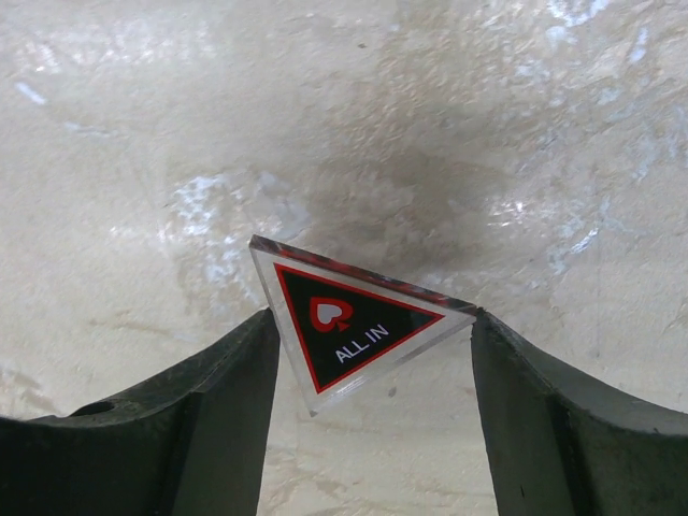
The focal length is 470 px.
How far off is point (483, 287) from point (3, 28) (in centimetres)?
17.2

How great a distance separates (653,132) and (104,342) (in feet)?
0.713

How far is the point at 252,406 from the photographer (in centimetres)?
11.3

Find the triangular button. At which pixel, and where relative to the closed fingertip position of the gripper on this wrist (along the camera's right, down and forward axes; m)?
(362, 323), offset (-0.003, -0.006, 0.012)

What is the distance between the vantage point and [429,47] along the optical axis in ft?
0.437

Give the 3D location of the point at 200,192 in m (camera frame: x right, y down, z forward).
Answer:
(-0.048, -0.022, 0.163)

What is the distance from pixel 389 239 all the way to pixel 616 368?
108 mm

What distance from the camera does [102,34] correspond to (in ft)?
0.468

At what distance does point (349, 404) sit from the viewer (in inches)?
8.04

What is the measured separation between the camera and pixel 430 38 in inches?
5.19

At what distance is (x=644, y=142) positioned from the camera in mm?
138

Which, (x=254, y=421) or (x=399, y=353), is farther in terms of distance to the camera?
(x=399, y=353)

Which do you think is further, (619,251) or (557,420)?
(619,251)

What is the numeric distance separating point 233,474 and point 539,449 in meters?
0.062

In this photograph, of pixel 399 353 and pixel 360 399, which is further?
pixel 360 399

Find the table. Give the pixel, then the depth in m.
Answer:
[615, 129], 0.137 m

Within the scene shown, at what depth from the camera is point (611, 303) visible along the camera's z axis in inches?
6.52

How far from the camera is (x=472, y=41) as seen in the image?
13.1 centimetres

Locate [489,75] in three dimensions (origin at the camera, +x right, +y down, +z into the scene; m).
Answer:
(0.043, -0.054, 0.135)
